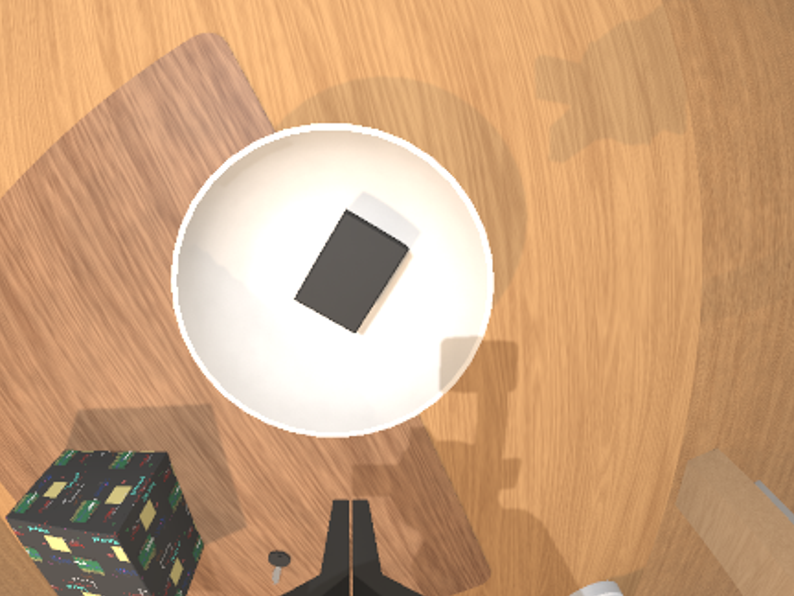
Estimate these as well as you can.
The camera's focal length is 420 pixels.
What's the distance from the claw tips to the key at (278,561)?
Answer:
About 29 centimetres from the key at (278,561).
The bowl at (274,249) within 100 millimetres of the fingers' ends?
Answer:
No
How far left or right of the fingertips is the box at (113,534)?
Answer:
Estimate: 15 centimetres left.
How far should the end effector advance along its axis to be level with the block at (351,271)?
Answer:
14 centimetres.
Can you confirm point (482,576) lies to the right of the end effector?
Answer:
Yes
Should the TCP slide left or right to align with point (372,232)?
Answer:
Right for point (372,232).
